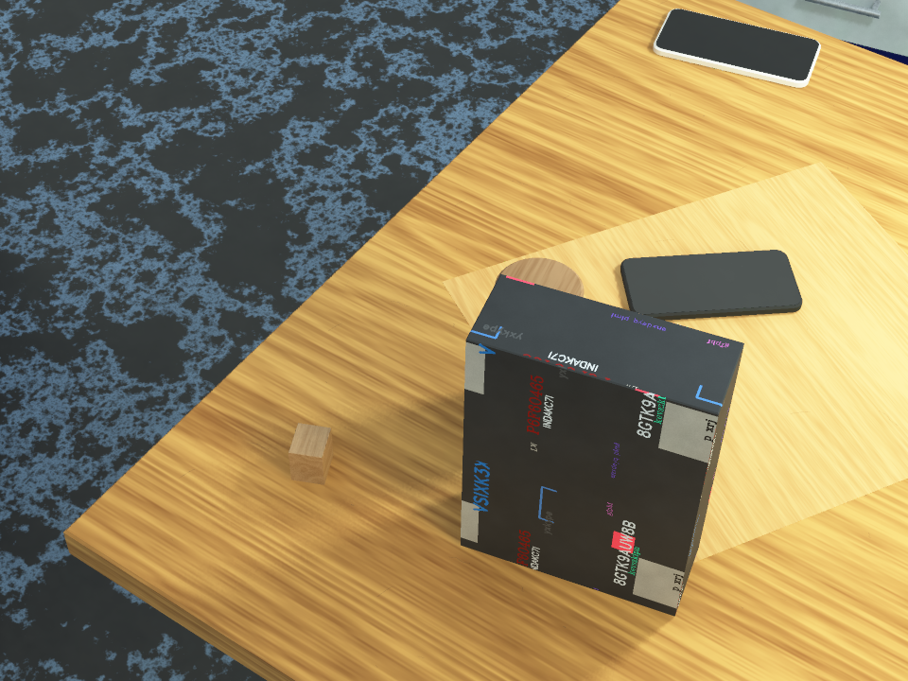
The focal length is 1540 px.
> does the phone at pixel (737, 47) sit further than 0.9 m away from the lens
Yes
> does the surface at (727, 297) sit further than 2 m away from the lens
No
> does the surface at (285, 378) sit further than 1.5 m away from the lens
No
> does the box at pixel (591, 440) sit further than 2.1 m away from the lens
No
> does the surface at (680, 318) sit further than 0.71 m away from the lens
Yes
